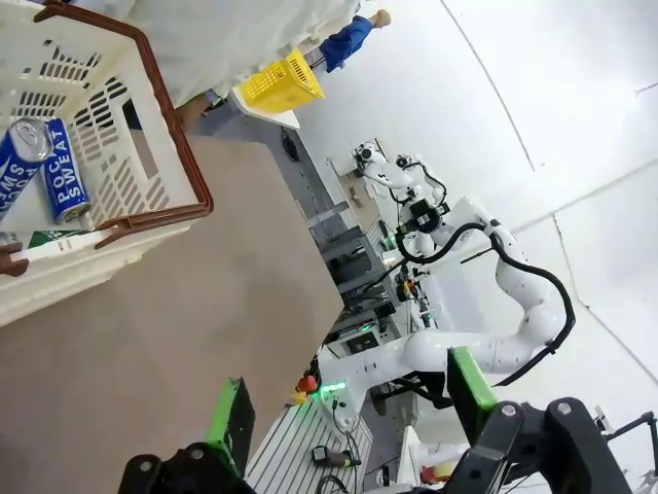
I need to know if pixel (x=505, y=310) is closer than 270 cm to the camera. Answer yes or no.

No

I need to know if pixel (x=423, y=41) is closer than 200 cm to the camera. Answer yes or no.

No

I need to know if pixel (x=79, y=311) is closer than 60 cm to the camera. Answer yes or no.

Yes

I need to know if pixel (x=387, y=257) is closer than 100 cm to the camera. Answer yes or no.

No

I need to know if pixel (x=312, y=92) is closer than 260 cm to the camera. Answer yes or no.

Yes

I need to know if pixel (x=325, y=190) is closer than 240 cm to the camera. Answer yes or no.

No

